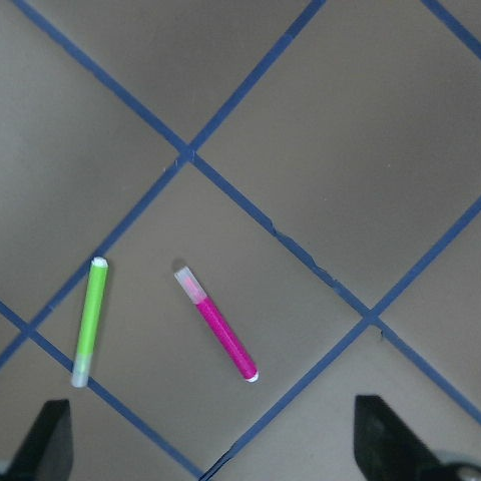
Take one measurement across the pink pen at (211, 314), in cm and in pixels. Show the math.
Physical span ≈ 13.2 cm
Edge pixels: (181, 270), (256, 380)
Span in the image = √((256 − 181)² + (380 − 270)²) = 133 px
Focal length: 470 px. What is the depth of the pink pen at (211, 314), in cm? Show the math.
Depth = focal length × physical span ÷ span in the image = 470 × 13.2 ÷ 133 = 46.6 cm
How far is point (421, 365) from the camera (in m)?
0.457
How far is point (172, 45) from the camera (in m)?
0.424
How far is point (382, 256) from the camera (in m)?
0.444
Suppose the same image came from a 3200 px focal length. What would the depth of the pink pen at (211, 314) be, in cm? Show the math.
Depth = focal length × physical span ÷ span in the image = 3200 × 13.2 ÷ 133 = 317.6 cm
